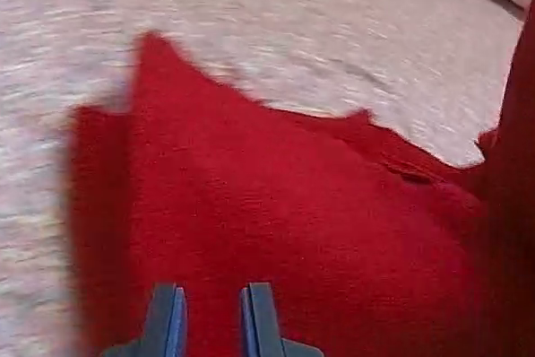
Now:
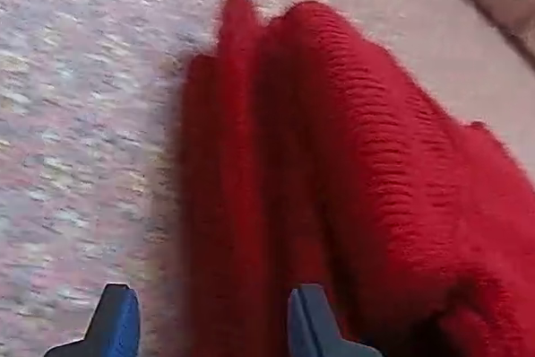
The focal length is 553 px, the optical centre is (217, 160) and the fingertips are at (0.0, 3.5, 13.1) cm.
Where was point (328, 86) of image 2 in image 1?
[183, 129]
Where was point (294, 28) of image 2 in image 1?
[145, 67]
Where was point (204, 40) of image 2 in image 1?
[90, 89]
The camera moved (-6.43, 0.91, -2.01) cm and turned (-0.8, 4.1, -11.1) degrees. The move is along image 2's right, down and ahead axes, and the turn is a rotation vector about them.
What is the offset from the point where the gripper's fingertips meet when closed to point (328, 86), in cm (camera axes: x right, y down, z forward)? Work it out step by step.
Same point in image 1: (183, 129)
Lens distortion: small
Corrected for the turn = (183, 129) rotated by (0.8, -4.1, 11.1) degrees = (151, 111)
Shift in x = 151 − 328 = -177 px
Pixels from centre = 151 − 217 = -66 px
Depth = (focal length × move right − pixels from centre × move ahead) ÷ shift = (553 × (-6.43) − (-66) × (-2.01)) ÷ (-177) = (-3555.79 − 132.66) ÷ (-177) = -3688.45 ÷ (-177) = 20.8 cm
Right of the camera = (x − centre x) × depth ÷ focal length = (328 − 217) × 20.8 ÷ 553 = 4.2 cm
Down from the camera = (y − centre y) × depth ÷ focal length = (86 − 160) × 20.8 ÷ 553 = -2.8 cm
Offset = (right, down, depth) − fingertips = (4.2, -2.8, 20.8) − (0.0, 3.5, 13.1) = (4.2, -6.3, 7.7) cm
Between the fingers? no
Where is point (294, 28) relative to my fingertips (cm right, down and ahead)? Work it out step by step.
Same point in image 1: (145, 67)
Lens distortion: small
Corrected for the turn = (145, 67) rotated by (0.8, -4.1, 11.1) degrees = (125, 42)
Shift in x = 125 − 294 = -169 px
Pixels from centre = 125 − 217 = -92 px
Depth = (focal length × move right − pixels from centre × move ahead) ÷ shift = (553 × (-6.43) − (-92) × (-2.01)) ÷ (-169) = (-3555.79 − 184.92) ÷ (-169) = -3740.71 ÷ (-169) = 22.1 cm
Right of the camera ≈ 3.2 cm
Down from the camera ≈ -5.4 cm
Offset = (right, down, depth) − fingertips = (3.2, -5.4, 22.1) − (0.0, 3.5, 13.1) = (3.2, -8.9, 9.0) cm
Between the fingers? no
